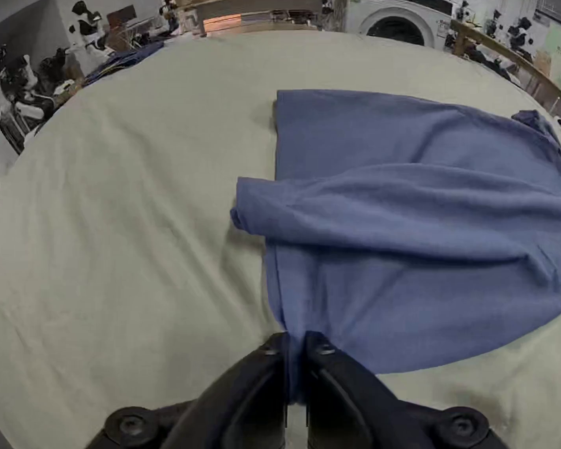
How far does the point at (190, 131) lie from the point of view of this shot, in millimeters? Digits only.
220

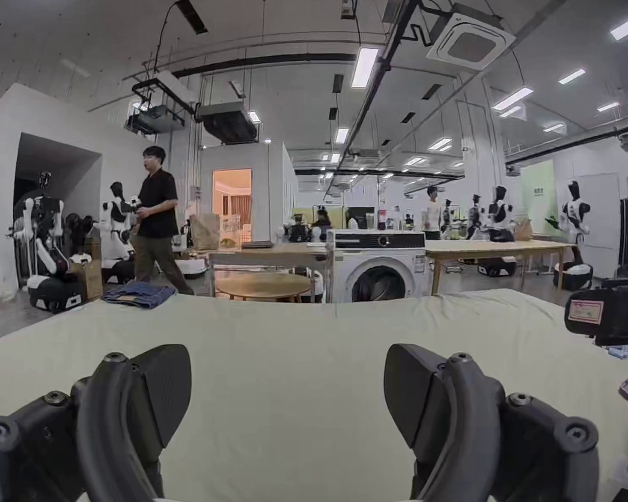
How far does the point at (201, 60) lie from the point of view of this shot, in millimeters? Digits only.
4323

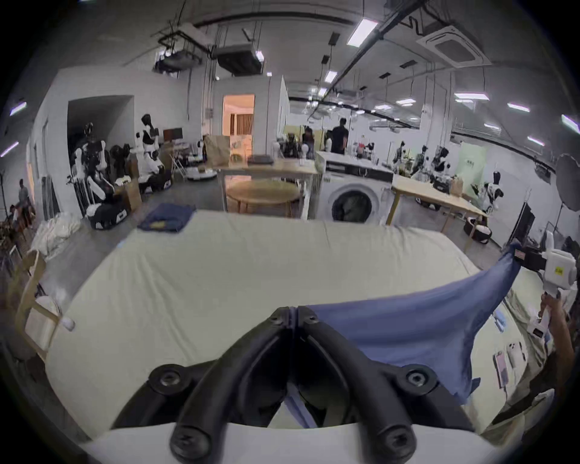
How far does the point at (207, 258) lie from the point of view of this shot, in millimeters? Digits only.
579

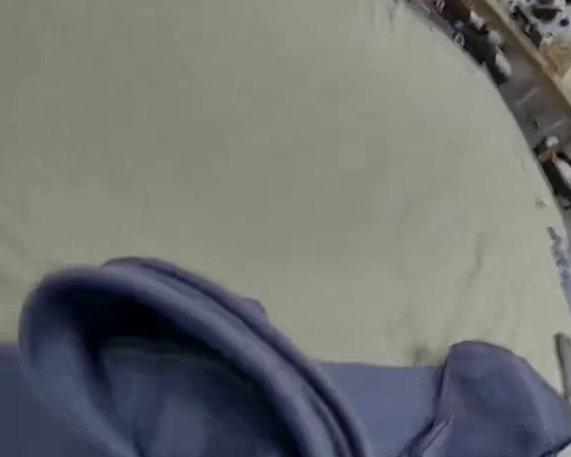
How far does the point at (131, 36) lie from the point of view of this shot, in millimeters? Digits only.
296

